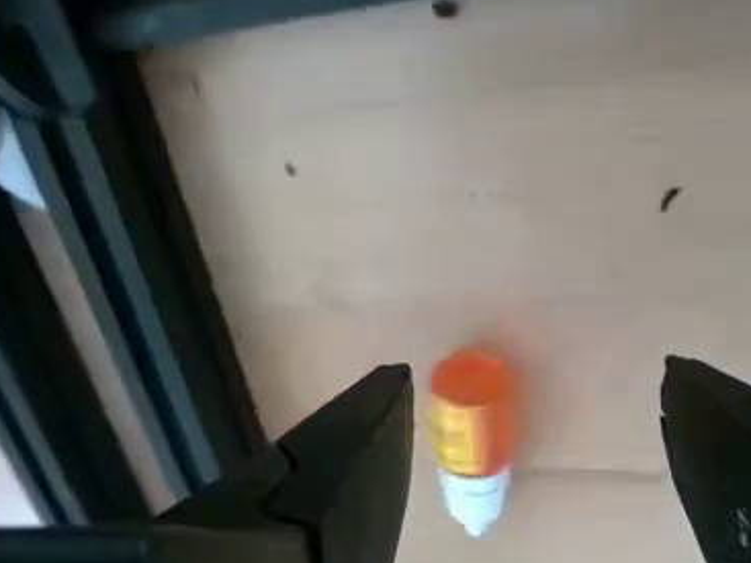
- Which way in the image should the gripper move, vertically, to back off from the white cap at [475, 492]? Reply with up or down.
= up
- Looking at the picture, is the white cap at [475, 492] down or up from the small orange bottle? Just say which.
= down
